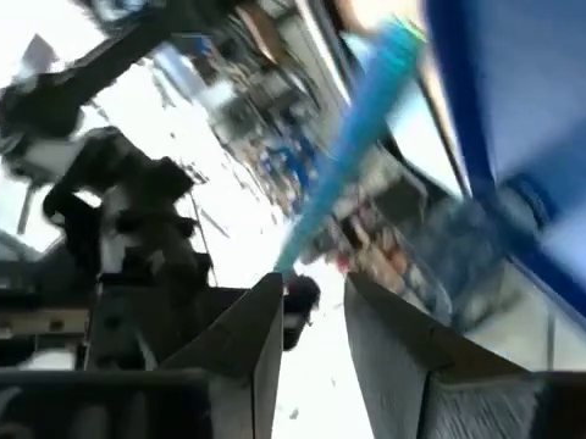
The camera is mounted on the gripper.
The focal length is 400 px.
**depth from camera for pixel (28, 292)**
roughly 19.1 cm

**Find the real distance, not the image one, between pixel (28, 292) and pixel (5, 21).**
roughly 413.3 cm

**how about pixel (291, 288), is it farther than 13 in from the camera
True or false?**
false

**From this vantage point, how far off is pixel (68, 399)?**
roughly 3.4 cm

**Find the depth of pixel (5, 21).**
roughly 320.6 cm

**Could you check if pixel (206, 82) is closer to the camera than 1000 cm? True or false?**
true

